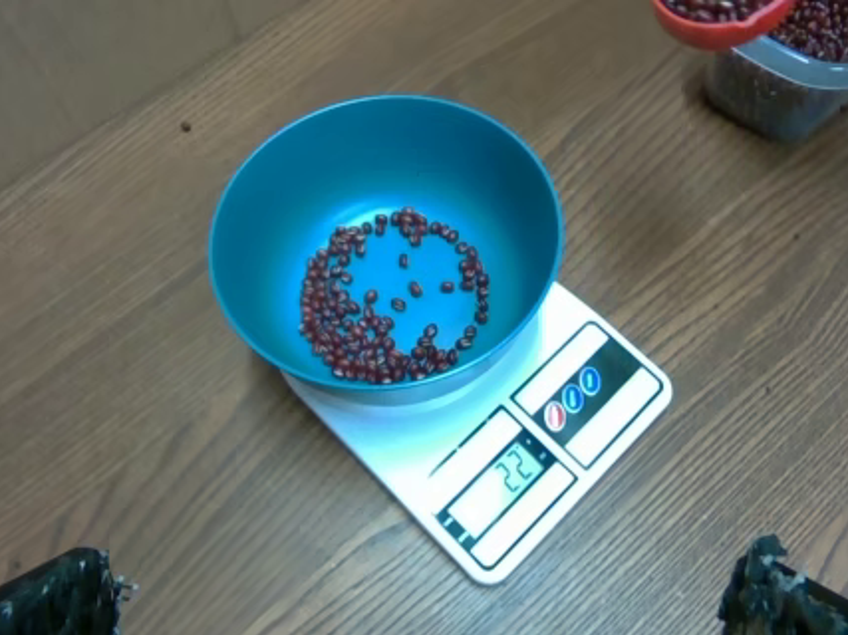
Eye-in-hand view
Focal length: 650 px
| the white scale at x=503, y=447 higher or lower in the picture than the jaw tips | Higher. |
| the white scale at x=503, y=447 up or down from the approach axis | Down. |
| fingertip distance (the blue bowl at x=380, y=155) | 30.3 cm. |
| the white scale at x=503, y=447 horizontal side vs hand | Right. |
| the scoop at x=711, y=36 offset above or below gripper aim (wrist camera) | Up by 7.6 cm. |
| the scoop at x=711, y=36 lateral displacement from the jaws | Right by 12.0 cm. |
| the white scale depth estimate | 33.8 cm. |
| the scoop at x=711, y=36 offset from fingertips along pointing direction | 23.5 cm. |
